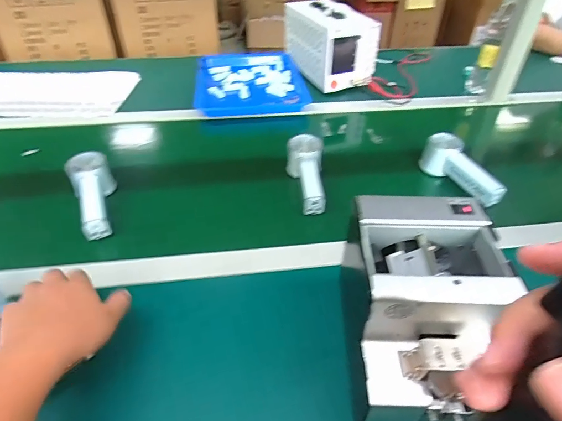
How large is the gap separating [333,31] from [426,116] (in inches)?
14.77

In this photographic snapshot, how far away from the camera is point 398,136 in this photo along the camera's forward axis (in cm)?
106.3

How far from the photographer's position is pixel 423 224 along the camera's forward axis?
1.141ft

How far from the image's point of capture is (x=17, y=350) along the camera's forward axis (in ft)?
0.994

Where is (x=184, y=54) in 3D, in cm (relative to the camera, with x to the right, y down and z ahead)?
(-43.1, -69.8, 167.2)

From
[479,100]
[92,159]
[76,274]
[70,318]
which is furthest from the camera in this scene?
[479,100]

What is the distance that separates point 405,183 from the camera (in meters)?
0.731

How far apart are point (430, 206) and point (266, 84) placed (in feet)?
2.301

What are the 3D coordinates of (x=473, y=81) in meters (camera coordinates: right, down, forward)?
(0.502, -0.337, 0.965)

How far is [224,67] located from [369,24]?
0.404 metres

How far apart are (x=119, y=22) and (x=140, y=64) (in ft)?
0.662

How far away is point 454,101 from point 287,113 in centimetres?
48.0

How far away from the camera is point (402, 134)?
3.499 feet

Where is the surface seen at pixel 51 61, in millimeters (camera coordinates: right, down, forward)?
(-940, -610, 1540)

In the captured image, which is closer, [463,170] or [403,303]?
[403,303]

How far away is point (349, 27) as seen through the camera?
86.1 centimetres

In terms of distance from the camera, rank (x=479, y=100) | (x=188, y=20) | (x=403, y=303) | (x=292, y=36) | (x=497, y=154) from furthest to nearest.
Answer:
(x=188, y=20), (x=497, y=154), (x=292, y=36), (x=479, y=100), (x=403, y=303)

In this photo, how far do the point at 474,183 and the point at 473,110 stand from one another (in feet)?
1.501

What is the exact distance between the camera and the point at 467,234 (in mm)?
373

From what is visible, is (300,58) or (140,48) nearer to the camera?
(300,58)

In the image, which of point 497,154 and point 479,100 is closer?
point 479,100

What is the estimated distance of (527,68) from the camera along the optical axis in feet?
4.363

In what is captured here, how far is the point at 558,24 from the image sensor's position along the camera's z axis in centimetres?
127.6
